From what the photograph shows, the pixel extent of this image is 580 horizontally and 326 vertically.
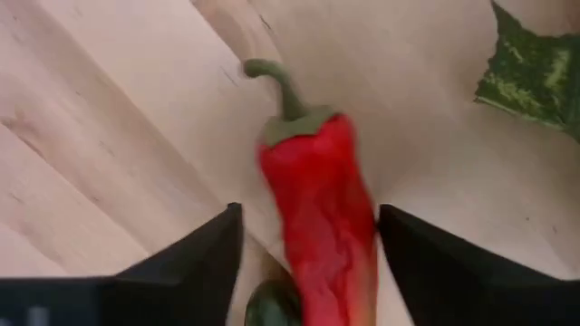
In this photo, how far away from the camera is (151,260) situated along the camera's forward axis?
0.212 ft

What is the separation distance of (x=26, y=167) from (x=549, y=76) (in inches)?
7.74

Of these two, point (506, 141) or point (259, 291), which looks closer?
point (506, 141)

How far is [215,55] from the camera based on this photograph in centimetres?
10.3

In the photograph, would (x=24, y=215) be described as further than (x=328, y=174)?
Yes

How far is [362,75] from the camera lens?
3.99 inches

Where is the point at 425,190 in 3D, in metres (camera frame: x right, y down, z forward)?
(0.054, 0.010, 0.114)

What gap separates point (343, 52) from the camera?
9.9 centimetres

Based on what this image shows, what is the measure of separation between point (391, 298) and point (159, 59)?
0.462 ft

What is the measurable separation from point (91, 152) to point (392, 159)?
123 mm

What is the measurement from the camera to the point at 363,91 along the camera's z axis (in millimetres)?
103

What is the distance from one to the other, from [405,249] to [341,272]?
21 mm

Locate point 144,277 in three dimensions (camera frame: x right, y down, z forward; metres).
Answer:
(-0.028, 0.022, 0.057)

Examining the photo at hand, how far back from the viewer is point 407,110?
10.4cm

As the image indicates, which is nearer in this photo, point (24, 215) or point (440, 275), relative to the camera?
point (440, 275)

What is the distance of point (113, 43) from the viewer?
0.345 ft

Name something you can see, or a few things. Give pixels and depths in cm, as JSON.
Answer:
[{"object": "chili", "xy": [316, 208], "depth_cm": 8.6}]

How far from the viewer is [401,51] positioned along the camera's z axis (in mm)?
97
